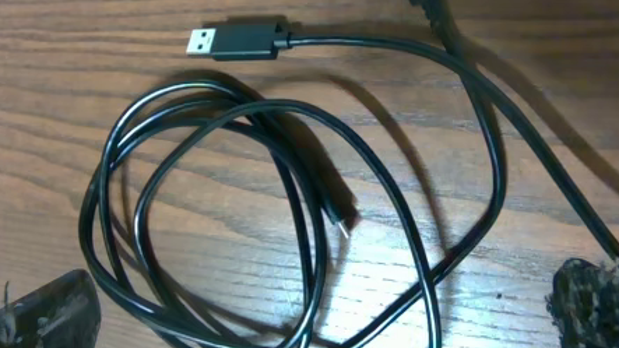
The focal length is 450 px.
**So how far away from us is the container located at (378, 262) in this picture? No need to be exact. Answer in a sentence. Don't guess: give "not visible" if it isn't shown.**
not visible

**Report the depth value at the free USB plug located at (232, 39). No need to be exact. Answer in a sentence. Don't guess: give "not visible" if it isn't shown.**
It's 18 centimeters away.

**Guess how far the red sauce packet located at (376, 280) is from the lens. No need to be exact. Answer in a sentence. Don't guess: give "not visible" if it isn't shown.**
not visible

